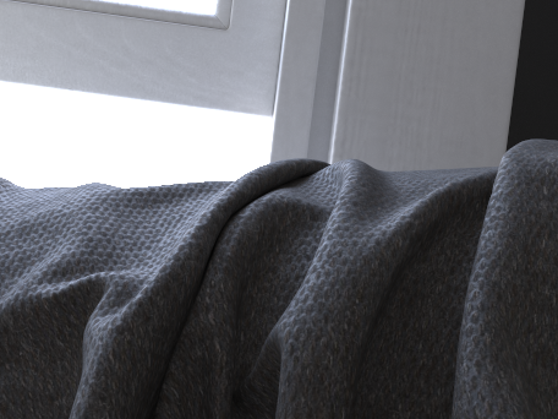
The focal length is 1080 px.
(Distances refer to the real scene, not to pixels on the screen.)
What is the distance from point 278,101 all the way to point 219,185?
1.52 feet

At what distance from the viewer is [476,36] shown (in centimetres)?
112

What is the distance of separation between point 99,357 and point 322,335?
0.33 ft

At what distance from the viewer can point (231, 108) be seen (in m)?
1.19

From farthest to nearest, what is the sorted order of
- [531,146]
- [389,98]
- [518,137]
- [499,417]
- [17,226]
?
[518,137] → [389,98] → [17,226] → [531,146] → [499,417]

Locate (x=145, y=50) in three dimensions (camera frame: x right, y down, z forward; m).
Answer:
(-0.14, -0.17, 1.19)

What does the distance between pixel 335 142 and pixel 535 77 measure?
0.30 metres

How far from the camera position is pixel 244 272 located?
54 centimetres

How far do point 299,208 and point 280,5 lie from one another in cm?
64

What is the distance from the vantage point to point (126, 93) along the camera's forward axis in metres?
1.18

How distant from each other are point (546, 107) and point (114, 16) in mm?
500

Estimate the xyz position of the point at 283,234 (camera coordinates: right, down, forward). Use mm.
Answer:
(2, 14, 579)

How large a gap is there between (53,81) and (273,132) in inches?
9.7

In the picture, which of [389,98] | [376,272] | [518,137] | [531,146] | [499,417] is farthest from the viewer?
[518,137]

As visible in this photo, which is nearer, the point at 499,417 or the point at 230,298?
the point at 499,417

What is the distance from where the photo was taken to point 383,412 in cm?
48

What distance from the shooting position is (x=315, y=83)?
1.14 metres

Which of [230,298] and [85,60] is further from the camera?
[85,60]

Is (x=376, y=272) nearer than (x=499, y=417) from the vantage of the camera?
No

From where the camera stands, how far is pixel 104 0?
3.91ft

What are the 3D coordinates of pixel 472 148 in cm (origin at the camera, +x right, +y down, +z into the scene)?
(20, -6, 112)

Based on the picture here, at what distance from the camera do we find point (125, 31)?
46.6 inches

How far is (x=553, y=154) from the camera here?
57 centimetres
